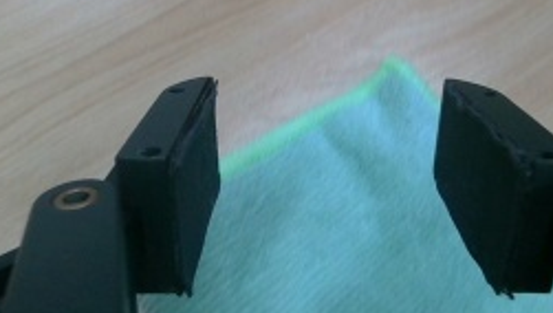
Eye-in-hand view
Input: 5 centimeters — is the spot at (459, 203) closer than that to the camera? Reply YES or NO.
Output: NO
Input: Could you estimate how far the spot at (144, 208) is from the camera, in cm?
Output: 8.0
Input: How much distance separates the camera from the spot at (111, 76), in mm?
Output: 170
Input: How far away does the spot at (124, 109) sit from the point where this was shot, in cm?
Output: 16.5
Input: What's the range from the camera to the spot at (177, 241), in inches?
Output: 3.2
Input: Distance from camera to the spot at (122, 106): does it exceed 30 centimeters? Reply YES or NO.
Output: NO
